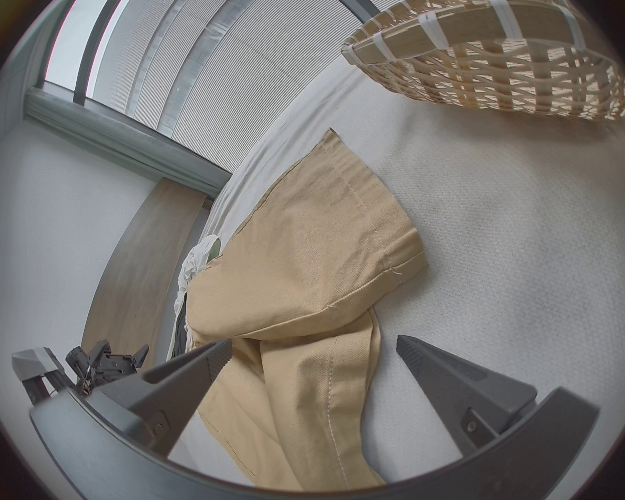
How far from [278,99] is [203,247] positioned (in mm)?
969

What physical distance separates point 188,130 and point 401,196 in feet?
4.742

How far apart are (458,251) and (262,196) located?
322 mm

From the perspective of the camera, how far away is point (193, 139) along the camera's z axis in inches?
38.54

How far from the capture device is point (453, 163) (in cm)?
8.4

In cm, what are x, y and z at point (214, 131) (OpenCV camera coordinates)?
(-65.3, -79.4, 96.5)

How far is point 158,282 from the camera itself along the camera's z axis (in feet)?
2.564

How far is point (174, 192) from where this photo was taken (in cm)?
106.8

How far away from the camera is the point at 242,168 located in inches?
33.06

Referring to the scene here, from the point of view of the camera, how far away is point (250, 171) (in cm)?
53.0

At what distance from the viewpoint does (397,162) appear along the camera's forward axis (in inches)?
4.73

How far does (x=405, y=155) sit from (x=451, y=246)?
0.265 ft

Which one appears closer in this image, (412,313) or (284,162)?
(412,313)

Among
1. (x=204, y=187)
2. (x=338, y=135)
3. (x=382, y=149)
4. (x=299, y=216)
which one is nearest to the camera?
(x=382, y=149)

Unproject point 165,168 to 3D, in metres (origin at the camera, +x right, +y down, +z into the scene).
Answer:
(-1.033, -0.577, 0.968)

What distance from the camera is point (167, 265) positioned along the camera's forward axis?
85.7 centimetres

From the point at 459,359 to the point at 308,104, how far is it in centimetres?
60.2

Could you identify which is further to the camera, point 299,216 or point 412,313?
point 299,216

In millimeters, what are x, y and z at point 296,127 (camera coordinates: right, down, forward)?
(-39, -299, 385)

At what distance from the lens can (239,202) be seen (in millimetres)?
504

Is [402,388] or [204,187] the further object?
[204,187]

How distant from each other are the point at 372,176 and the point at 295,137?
30.0 centimetres

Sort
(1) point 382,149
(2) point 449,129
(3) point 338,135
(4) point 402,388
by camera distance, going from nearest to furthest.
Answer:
1. (4) point 402,388
2. (2) point 449,129
3. (1) point 382,149
4. (3) point 338,135
